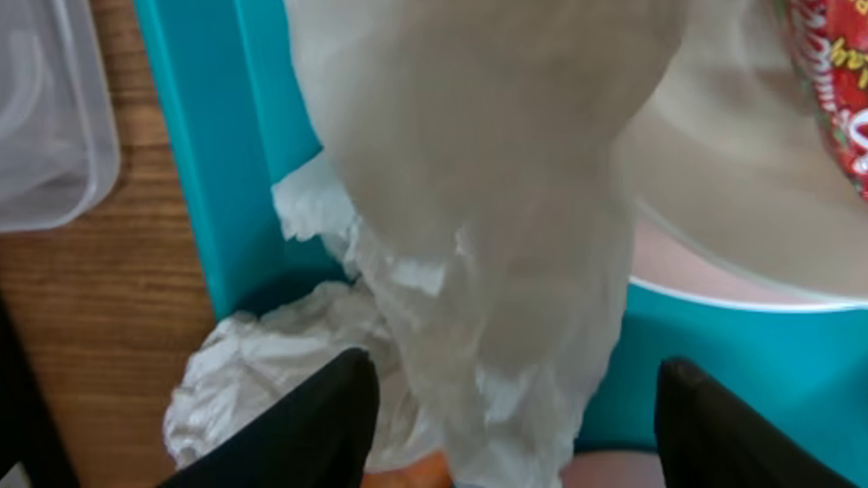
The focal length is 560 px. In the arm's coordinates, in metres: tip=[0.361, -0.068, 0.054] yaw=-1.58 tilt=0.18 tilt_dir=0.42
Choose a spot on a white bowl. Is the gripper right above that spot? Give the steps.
White bowl: at (747, 190)
Where the gripper would land: (531, 245)
Gap right in the image ≈ 0.047 m
Gap up in the image ≈ 0.024 m
Image right, in the arm's axes = (cos(yaw), sin(yaw)) = (cos(-1.58), sin(-1.58)) = (-0.009, -1.000)
Image up, in the arm's axes = (-sin(yaw), cos(yaw)) = (1.000, -0.009)
Move = gap right × image right + gap up × image up = 0.047 × (-0.009, -1.000) + 0.024 × (1.000, -0.009) = (0.024, -0.047) m
New position = tip + move = (0.361, -0.068) + (0.024, -0.047) = (0.385, -0.115) m
Distance to move = √(0.024² + (-0.047)²) = 0.053 m
Lined up (within 0.02 m)? 0.053 ≥ 0.02, so no
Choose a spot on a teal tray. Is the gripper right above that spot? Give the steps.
Teal tray: at (838, 370)
Where the gripper would land: (531, 245)
Gap right in the image ≈ 0.085 m
Gap up in the image ≈ -0.033 m
Image right, in the arm's axes = (cos(yaw), sin(yaw)) = (cos(-1.58), sin(-1.58)) = (-0.009, -1.000)
Image up, in the arm's axes = (-sin(yaw), cos(yaw)) = (1.000, -0.009)
Move = gap right × image right + gap up × image up = 0.085 × (-0.009, -1.000) + (-0.033) × (1.000, -0.009) = (-0.034, -0.085) m
New position = tip + move = (0.361, -0.068) + (-0.034, -0.085) = (0.327, -0.153) m
Distance to move = √((-0.034)² + (-0.085)²) = 0.092 m
Lined up (within 0.02 m)? 0.092 ≥ 0.02, so no
